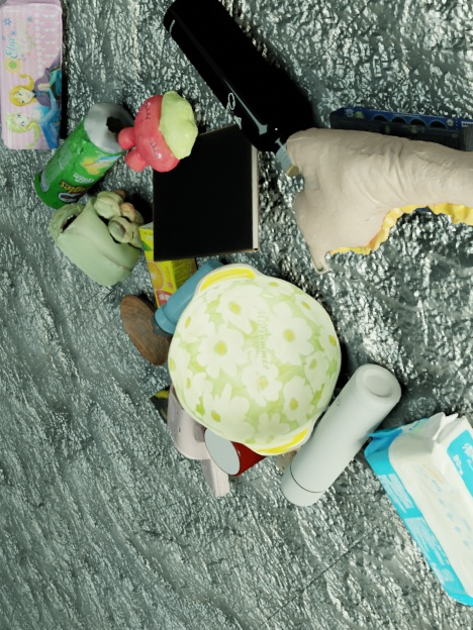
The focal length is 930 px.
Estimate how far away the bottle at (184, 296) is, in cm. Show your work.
Edge pixels: (211, 259), (156, 334)
Real size parallel to the image plane ≈ 11.6 cm
Size in pixels = √((211 − 156)² + (334 − 259)²) = 93 px
Depth = focal length × real size ÷ size in pixels = 930 × 11.6 ÷ 93 = 116.0 cm
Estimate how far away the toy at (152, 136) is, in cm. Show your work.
Edge pixels: (166, 91), (166, 172)
Real size parallel to the image plane ≈ 9.6 cm
Size in pixels = 172 − 91 = 81 px
Depth = focal length × real size ÷ size in pixels = 930 × 9.6 ÷ 81 = 110.2 cm
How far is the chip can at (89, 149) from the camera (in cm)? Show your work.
Edge pixels: (125, 109), (47, 206)
Real size parallel to the image plane ≈ 16.8 cm
Size in pixels = √((125 − 47)² + (206 − 109)²) = 124 px
Depth = focal length × real size ÷ size in pixels = 930 × 16.8 ÷ 124 = 126.0 cm
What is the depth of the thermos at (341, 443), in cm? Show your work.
Edge pixels: (389, 370), (287, 499)
Real size parallel to the image plane ≈ 18.2 cm
Size in pixels = √((389 − 287)² + (499 − 370)²) = 164 px
Depth = focal length × real size ÷ size in pixels = 930 × 18.2 ÷ 164 = 103.2 cm
